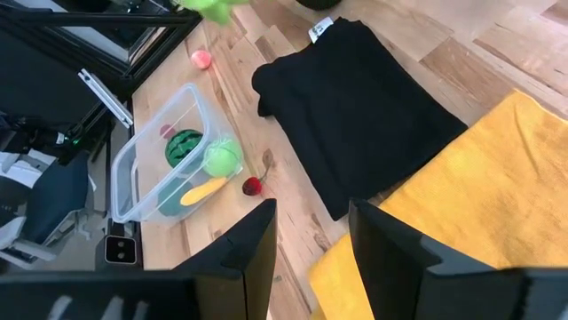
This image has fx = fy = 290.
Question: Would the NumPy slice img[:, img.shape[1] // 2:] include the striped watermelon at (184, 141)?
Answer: No.

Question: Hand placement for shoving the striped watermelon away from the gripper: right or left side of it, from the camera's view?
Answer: Right.

